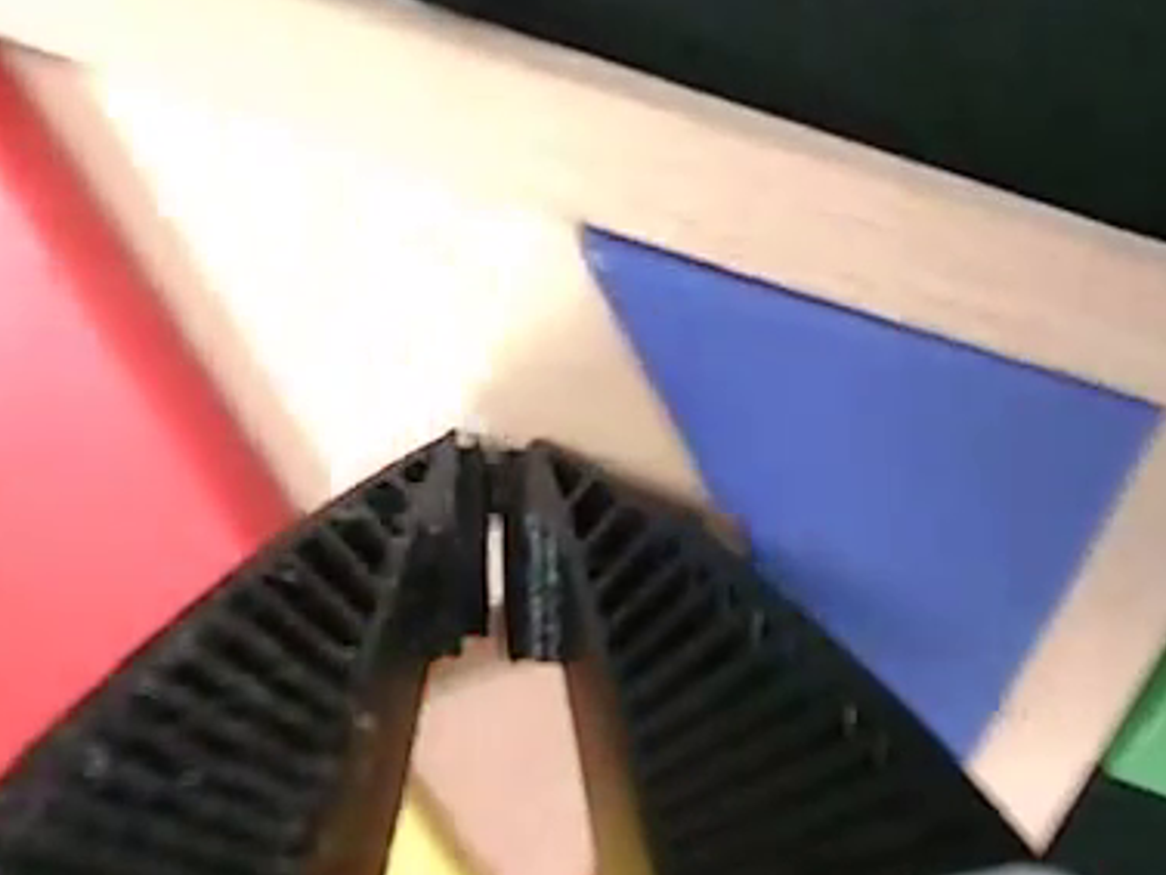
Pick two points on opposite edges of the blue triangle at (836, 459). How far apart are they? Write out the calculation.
Actual span ≈ 4.3 cm
Opposite edges: (631, 345), (1068, 589)
Span in the image = √((1068 - 631)² + (589 - 345)²) = 501 px
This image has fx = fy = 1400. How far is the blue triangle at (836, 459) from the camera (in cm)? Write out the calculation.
Depth = focal length · actual span / span in the image = 1400 · 4.3 / 501 = 12.0 cm
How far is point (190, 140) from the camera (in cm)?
11.5
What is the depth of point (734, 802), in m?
0.088
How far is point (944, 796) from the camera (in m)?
0.089
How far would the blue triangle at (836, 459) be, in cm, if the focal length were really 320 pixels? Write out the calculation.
Depth = focal length · actual span / span in the image = 320 · 4.3 / 501 = 2.7 cm
